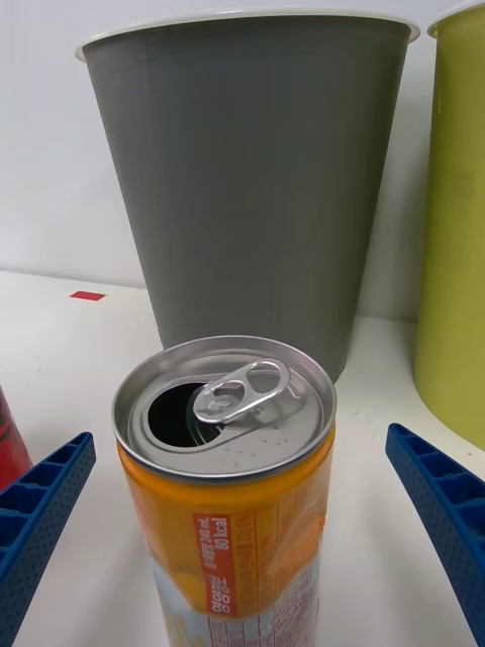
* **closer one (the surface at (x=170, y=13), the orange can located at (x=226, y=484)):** the orange can located at (x=226, y=484)
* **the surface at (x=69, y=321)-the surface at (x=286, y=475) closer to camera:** the surface at (x=286, y=475)
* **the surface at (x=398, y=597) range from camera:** 0.172 m
